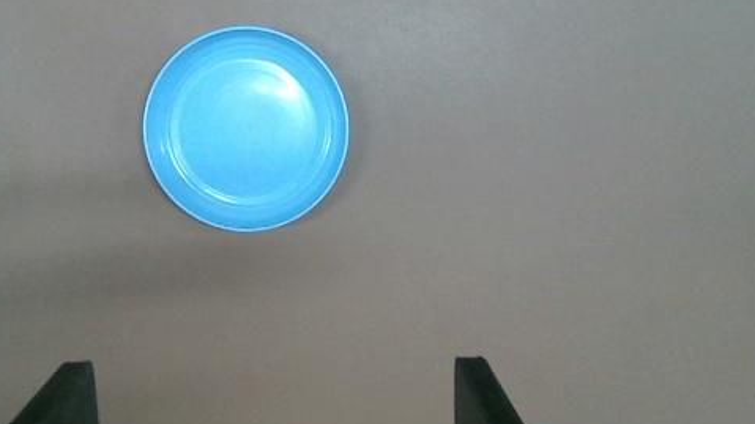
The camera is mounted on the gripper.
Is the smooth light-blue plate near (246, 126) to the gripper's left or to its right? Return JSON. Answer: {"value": "left"}
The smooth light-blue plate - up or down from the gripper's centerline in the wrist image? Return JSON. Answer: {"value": "up"}
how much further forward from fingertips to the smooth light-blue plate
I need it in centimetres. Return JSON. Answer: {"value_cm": 44.2}
